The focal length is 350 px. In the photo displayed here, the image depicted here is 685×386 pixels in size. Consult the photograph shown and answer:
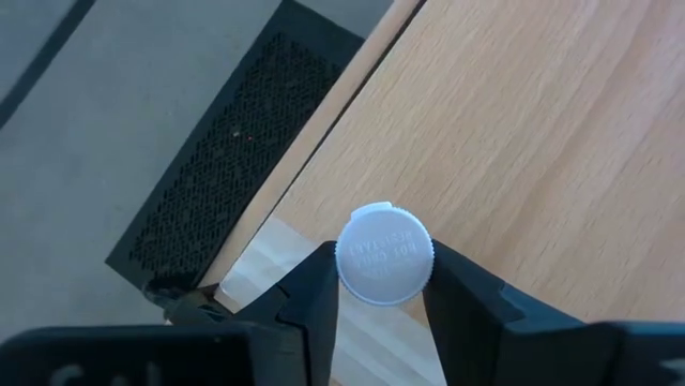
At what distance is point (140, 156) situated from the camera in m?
1.18

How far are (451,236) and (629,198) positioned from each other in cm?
8.3

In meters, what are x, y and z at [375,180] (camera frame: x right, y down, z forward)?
(0.014, -0.008, 0.169)

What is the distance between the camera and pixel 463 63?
6.75 inches

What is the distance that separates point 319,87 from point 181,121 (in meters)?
0.77

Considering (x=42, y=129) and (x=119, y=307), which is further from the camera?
(x=42, y=129)

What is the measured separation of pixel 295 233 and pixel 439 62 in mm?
110

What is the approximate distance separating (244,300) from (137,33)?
1.44m

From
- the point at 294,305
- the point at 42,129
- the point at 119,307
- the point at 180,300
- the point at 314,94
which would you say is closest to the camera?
the point at 294,305

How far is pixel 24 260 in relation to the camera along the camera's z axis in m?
1.18

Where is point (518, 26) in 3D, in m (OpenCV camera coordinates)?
(0.086, -0.085, 0.171)

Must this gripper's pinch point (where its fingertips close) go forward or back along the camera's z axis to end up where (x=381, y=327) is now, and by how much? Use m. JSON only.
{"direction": "forward", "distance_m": 0.052}

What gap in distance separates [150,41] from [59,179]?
1.913 ft

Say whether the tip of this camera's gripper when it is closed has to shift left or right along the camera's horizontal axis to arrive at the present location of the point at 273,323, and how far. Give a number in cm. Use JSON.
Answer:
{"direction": "left", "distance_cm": 2.2}

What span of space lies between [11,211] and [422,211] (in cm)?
160.1

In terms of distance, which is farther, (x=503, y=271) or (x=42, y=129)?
(x=42, y=129)

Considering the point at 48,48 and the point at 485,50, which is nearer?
the point at 485,50

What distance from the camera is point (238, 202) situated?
1.979 feet

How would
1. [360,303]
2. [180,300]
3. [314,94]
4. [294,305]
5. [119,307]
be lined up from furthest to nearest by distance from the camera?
[119,307], [314,94], [360,303], [180,300], [294,305]

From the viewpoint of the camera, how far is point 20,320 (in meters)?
1.15

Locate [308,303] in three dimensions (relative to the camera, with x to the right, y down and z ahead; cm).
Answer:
(-0.7, 2.0, 6.6)

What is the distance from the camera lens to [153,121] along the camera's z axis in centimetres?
118.9

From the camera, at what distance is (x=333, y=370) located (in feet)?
0.53

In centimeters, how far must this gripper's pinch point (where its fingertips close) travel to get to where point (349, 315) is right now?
6.6

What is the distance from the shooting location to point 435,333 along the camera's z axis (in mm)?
91

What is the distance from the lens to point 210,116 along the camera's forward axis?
2.071 ft

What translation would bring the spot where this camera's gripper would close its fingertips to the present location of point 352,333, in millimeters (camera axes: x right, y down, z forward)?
(-7, 45, 53)
